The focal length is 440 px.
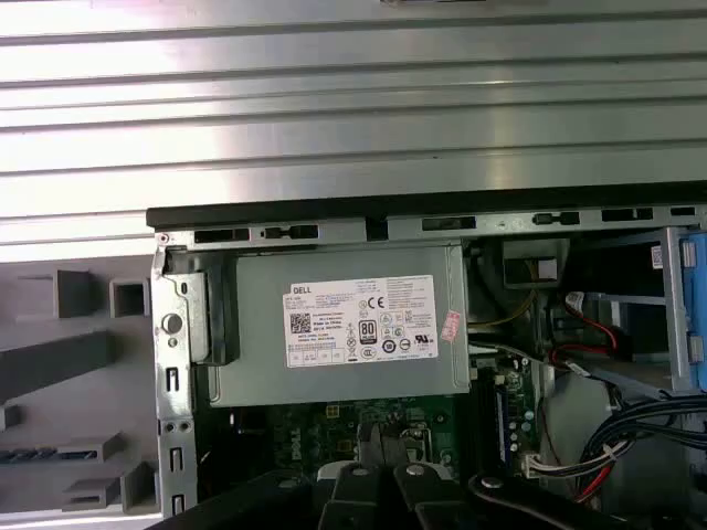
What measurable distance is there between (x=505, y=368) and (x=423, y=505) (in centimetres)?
29.6

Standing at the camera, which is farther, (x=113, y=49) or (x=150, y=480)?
(x=113, y=49)

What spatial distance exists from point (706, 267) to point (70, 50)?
1.633 ft

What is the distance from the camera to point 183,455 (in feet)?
0.678

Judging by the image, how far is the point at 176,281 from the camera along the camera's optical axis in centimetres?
20.9

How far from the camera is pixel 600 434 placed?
12.56 inches

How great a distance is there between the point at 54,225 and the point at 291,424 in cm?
26.8

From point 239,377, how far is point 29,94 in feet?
1.143

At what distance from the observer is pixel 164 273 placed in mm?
210

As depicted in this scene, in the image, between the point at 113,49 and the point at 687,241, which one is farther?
the point at 113,49

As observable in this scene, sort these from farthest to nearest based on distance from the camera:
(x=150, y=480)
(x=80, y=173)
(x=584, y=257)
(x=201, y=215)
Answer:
(x=80, y=173), (x=150, y=480), (x=584, y=257), (x=201, y=215)

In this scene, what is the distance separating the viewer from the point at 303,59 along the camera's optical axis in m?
0.387

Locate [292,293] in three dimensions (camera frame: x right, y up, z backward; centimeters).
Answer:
(-3.0, -1.1, -22.3)

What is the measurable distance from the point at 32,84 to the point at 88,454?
0.322 meters

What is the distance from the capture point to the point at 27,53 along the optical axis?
0.383 m

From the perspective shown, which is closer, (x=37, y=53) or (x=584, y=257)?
(x=584, y=257)

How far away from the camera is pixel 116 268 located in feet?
1.227

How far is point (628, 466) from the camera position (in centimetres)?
38.3

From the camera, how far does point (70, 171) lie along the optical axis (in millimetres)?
380

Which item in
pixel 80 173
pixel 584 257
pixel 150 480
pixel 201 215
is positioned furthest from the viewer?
pixel 80 173

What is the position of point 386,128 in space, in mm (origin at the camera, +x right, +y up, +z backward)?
(30, 126, -387)

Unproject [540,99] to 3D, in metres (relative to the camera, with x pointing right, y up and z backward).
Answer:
(0.169, 0.153, -0.389)

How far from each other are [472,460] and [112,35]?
18.98 inches
